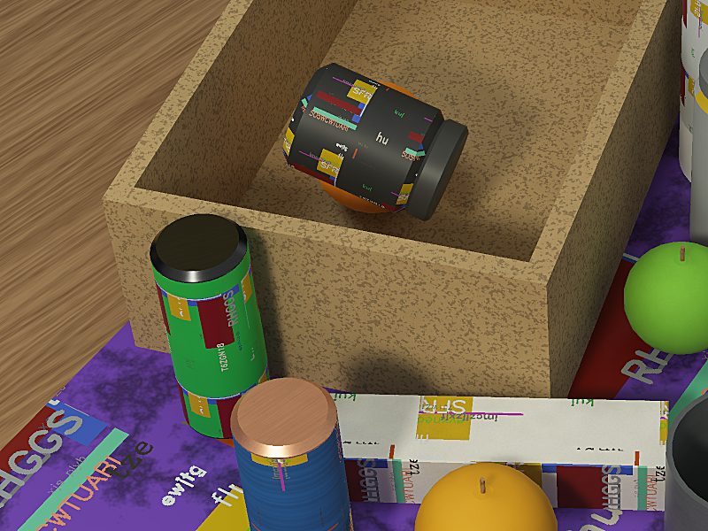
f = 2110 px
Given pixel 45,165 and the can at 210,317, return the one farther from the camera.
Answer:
Pixel 45,165
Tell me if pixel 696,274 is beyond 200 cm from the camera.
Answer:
No
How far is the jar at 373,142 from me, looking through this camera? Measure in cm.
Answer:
Around 120.3 cm
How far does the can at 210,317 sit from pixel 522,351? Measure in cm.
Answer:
Around 17.1 cm
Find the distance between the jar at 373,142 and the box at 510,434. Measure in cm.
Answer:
Around 18.8 cm
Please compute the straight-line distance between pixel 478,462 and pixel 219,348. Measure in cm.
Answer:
Around 15.4 cm
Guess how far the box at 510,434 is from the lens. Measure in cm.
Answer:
Around 114.1 cm
